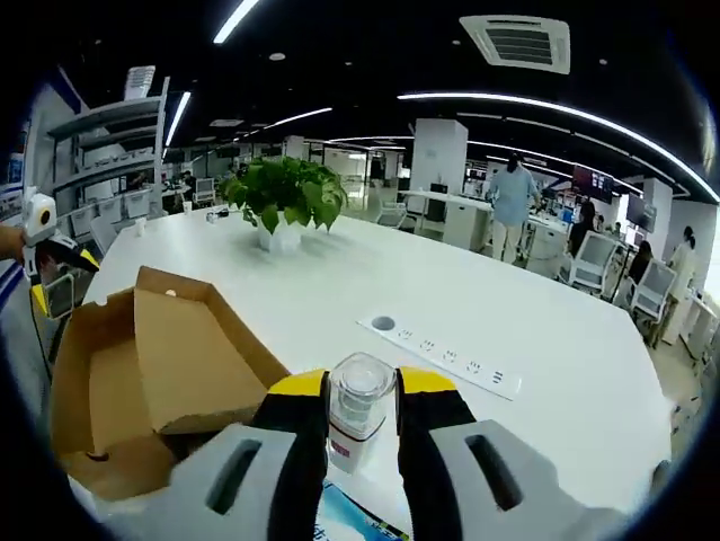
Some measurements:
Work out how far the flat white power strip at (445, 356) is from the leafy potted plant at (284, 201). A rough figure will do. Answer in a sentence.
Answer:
Between the flat white power strip at (445, 356) and the leafy potted plant at (284, 201), the distance is 518 millimetres.
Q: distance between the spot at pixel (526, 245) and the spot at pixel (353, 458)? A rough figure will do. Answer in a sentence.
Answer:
The real-world distance between the spot at pixel (526, 245) and the spot at pixel (353, 458) is approximately 2968 millimetres.
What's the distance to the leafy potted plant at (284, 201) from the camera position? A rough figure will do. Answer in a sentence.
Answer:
Looking through the camera, the leafy potted plant at (284, 201) is about 580 millimetres away.
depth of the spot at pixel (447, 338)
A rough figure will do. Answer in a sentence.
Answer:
Looking through the camera, the spot at pixel (447, 338) is about 366 millimetres away.
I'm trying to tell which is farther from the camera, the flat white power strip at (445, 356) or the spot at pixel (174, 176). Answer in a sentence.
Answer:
Comparing the flat white power strip at (445, 356) with the spot at pixel (174, 176), the object at greater depth is the spot at pixel (174, 176).
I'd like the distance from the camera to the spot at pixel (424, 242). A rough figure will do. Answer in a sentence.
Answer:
The spot at pixel (424, 242) is at a depth of 866 millimetres.
